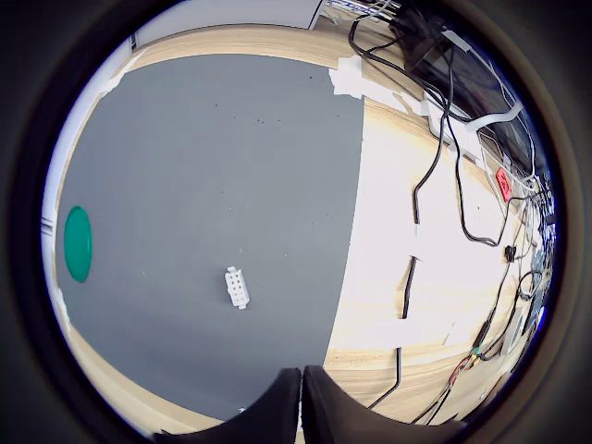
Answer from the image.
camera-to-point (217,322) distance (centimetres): 18.5
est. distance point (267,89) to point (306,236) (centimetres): 14.6
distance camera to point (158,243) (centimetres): 18.4
